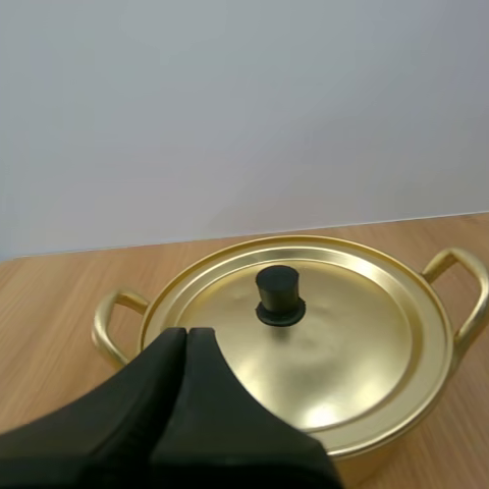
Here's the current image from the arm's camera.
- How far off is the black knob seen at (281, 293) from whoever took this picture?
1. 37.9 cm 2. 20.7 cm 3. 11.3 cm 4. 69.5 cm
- 2.
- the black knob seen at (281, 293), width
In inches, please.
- 0.8 in
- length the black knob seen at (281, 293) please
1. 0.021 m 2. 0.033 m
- 2.
